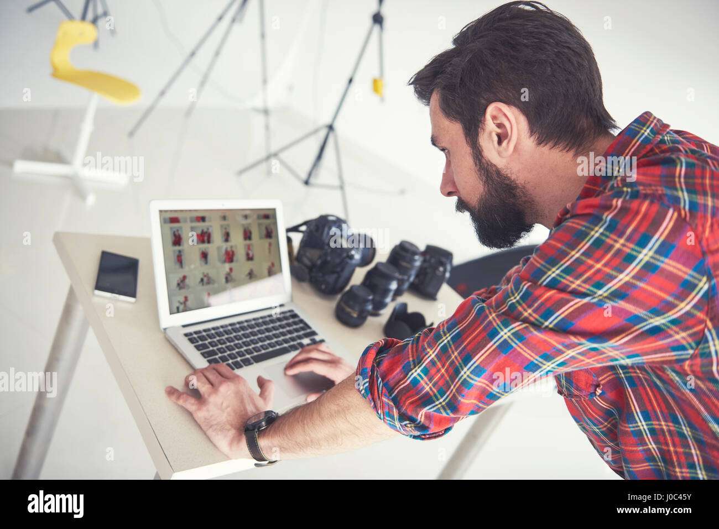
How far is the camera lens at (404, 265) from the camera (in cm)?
139.9
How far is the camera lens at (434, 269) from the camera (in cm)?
147.3
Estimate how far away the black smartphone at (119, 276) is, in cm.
111.7
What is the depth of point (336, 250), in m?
1.30
